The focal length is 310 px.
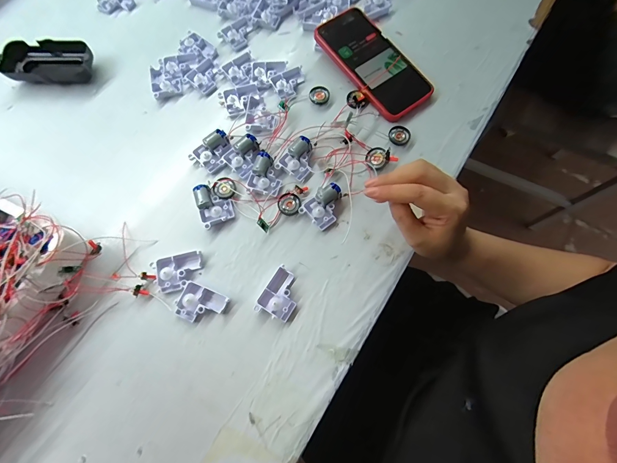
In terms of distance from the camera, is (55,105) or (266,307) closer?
(266,307)

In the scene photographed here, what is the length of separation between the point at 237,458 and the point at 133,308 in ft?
0.57

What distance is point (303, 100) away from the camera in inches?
15.57

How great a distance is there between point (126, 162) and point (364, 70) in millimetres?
316

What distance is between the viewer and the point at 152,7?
462mm

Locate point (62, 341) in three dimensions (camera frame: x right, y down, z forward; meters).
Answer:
(-0.242, 0.108, 0.302)

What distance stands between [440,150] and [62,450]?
496mm

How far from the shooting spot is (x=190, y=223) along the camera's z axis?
0.34m

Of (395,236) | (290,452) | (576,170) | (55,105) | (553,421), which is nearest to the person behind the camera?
(553,421)

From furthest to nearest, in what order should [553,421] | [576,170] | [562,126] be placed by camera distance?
1. [576,170]
2. [562,126]
3. [553,421]

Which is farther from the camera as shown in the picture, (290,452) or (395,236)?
(395,236)

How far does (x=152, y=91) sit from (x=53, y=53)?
14.8 centimetres

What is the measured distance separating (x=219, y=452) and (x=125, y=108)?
41.0 cm

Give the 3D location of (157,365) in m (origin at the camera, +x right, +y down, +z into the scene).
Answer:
(-0.147, 0.130, 0.297)

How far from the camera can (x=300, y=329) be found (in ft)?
1.01

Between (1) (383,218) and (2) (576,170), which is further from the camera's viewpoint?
(2) (576,170)

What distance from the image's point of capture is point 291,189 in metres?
0.36

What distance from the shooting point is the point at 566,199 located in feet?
2.93

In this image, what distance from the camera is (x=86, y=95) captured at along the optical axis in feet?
1.33

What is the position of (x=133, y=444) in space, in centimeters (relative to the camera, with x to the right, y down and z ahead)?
(-15.9, 19.3, 27.7)

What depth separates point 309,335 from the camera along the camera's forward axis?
1.003ft

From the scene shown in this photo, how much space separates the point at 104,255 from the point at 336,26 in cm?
39.3

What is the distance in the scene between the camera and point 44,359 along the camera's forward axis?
29.5cm
